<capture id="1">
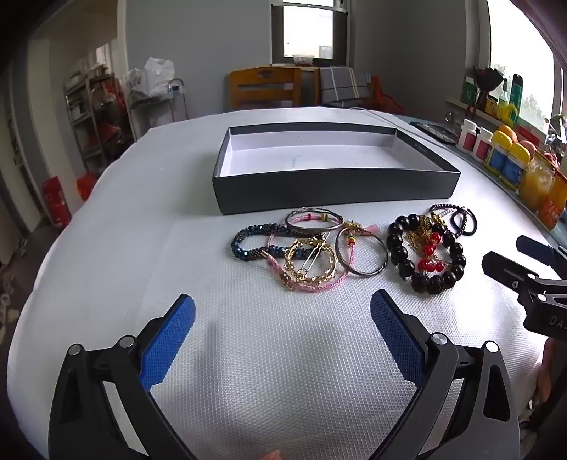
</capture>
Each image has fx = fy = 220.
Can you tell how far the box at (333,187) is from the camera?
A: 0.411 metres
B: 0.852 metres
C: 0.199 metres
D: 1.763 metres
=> C
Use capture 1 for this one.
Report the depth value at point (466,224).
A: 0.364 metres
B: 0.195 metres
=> B
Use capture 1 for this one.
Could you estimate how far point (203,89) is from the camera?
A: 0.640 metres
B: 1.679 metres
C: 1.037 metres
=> C
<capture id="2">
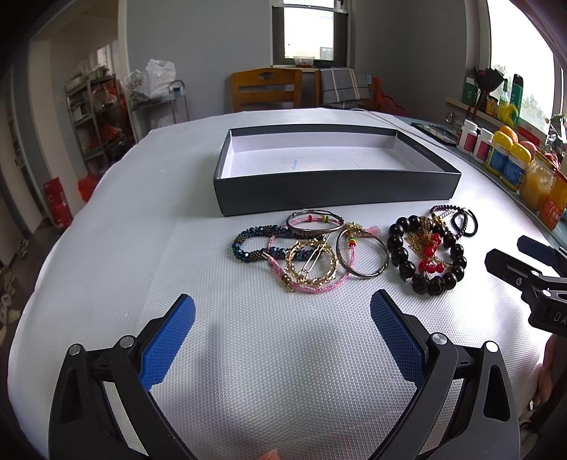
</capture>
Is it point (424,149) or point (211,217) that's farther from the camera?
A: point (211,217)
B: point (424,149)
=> B
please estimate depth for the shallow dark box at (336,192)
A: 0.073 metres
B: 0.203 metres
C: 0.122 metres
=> B
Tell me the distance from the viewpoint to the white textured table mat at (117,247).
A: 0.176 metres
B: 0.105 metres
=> A
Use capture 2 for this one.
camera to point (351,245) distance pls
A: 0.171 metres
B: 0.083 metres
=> A
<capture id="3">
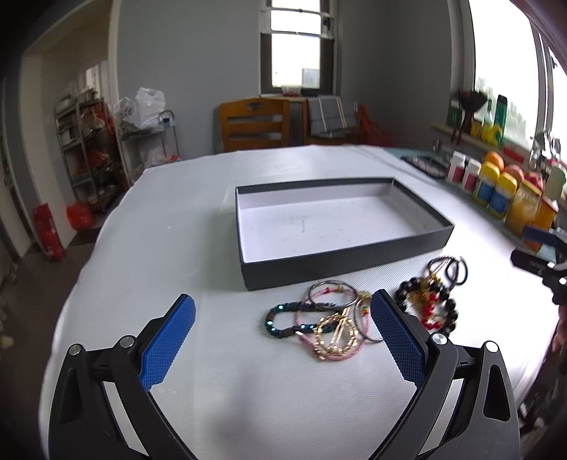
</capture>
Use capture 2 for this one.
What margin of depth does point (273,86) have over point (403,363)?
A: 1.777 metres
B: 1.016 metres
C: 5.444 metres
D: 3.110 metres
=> B
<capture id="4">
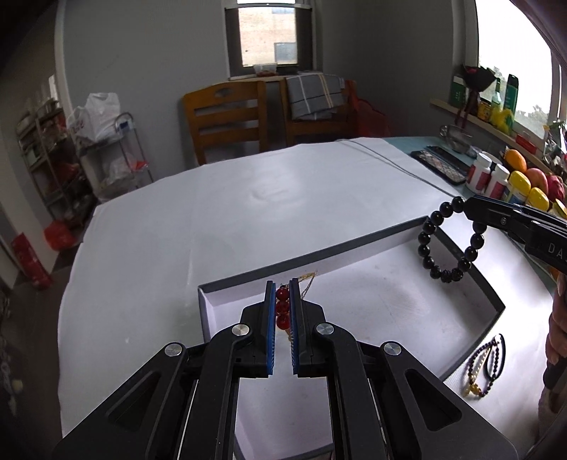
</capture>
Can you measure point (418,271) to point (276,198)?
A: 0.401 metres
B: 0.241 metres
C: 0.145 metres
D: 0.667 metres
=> B
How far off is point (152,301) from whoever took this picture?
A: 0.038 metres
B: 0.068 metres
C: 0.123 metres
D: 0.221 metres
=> D
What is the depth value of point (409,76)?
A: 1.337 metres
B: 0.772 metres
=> B
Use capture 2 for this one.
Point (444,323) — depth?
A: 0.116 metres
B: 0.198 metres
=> A
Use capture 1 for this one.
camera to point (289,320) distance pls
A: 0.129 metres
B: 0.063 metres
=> A
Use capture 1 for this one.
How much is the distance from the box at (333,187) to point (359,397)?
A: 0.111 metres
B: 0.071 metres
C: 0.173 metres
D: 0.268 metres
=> C
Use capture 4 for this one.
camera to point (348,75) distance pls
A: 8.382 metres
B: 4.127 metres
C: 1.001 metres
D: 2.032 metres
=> C
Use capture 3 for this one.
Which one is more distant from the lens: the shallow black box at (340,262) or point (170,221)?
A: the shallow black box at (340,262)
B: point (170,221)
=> B
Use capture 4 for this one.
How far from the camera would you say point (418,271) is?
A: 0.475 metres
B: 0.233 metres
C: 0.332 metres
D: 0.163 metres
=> B
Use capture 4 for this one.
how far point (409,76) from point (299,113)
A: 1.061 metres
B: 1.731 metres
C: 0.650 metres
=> C
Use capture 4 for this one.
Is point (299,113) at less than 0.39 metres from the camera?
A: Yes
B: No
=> B
